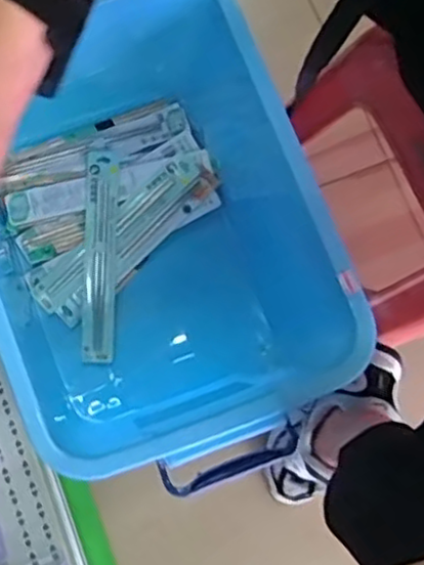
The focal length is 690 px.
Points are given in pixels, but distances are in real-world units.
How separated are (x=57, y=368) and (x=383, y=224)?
1.757 ft

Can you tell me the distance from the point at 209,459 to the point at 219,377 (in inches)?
10.04

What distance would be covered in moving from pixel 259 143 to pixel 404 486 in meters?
0.599

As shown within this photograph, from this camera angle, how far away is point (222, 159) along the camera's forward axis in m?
1.003

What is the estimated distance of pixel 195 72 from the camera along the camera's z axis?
104.7 cm

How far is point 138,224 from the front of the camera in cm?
97.5

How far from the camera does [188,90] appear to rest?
40.99 inches

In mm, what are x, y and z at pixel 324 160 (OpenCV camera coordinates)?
(169, -193, 1106)

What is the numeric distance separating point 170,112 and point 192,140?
6.3cm

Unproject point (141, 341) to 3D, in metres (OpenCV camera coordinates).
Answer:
(-0.106, 0.085, 1.002)

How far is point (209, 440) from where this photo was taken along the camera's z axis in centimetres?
71.4

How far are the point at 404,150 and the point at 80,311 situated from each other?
48.9 cm

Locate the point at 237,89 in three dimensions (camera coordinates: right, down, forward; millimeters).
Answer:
(33, -288, 1026)

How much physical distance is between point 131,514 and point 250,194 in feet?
1.564

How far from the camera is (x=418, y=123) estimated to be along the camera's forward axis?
2.120 feet

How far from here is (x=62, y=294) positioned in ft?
3.115

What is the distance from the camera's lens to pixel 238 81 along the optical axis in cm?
102.9

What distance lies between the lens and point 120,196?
3.180ft
